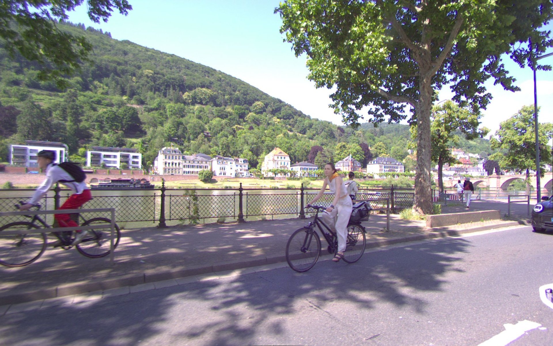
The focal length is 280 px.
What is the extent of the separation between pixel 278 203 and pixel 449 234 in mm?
5379

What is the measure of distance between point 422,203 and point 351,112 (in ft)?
19.9

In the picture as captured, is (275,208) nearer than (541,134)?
Yes

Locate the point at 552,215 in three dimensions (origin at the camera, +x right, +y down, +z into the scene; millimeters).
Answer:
(8221, 1164, 8523)

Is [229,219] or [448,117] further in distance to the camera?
[448,117]

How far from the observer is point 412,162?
36.6 ft

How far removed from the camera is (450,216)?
928 centimetres

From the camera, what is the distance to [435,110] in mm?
20876

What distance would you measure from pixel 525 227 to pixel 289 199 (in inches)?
296

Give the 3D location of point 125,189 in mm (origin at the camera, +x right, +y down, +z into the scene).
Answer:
(-4300, 398, 7950)

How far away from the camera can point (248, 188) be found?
986 centimetres

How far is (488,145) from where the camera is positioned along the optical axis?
92.6ft

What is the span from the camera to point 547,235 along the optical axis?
305 inches

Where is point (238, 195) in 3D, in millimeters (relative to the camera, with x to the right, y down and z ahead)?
(-1360, 653, 9603)

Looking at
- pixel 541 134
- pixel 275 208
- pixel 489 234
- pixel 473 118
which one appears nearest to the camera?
pixel 489 234

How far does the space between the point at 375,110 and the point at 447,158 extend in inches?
325

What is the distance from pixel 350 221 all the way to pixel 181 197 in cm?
558

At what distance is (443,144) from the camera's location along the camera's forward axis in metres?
20.3

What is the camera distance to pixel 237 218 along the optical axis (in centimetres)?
938

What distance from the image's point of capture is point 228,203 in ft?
31.2

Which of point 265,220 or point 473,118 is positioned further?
point 473,118

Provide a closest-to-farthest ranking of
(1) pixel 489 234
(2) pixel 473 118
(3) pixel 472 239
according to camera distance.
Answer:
(3) pixel 472 239 → (1) pixel 489 234 → (2) pixel 473 118

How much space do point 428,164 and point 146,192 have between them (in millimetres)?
10250
